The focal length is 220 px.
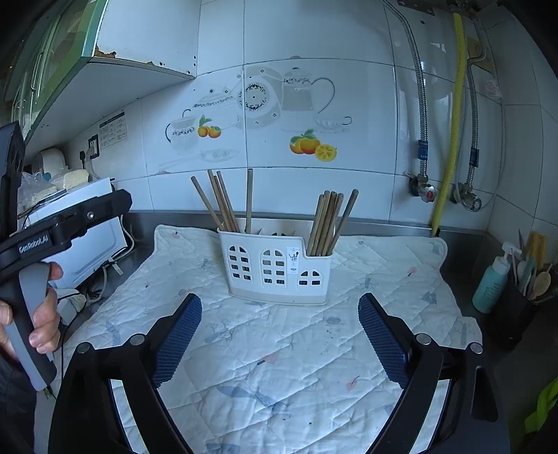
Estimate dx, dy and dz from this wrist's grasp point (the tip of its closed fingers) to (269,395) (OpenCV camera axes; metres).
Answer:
(-0.012, 0.169, 0.096)

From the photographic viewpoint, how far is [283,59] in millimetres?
341

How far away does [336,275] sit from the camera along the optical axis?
459 mm

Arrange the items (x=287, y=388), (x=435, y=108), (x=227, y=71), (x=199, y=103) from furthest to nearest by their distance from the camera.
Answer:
(x=199, y=103), (x=227, y=71), (x=435, y=108), (x=287, y=388)

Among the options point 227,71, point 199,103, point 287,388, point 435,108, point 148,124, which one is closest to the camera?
point 287,388

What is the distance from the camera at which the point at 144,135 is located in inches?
18.93

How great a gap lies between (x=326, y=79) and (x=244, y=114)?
7.62 inches

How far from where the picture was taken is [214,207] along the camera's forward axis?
535mm

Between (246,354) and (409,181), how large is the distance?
46.5cm

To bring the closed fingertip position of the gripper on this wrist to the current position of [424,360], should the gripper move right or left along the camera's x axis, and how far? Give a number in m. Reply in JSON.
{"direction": "right", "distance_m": 0.053}

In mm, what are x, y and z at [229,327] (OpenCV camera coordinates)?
(-83, 153, 336)

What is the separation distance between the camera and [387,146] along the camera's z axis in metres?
0.381

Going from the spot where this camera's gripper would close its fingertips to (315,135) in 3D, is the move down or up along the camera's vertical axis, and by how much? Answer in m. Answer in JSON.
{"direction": "up", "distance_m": 0.249}

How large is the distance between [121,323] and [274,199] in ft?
1.418

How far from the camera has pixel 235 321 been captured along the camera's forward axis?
348 mm

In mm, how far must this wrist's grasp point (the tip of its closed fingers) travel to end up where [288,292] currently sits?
255

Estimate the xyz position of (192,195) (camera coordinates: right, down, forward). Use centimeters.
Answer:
(-22.8, -11.3, 53.5)

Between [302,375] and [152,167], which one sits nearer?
[302,375]

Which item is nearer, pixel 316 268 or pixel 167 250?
pixel 316 268

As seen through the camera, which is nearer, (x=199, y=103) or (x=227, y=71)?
(x=227, y=71)

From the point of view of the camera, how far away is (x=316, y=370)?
259 mm

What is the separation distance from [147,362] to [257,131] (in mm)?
462

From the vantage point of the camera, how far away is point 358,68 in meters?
0.317

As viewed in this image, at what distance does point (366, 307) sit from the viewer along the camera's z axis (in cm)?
10.5

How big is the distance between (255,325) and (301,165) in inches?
13.07

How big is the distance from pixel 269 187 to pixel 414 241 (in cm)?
35.5

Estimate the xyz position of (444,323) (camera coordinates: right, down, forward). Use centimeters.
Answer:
(30.7, 15.8, 28.5)
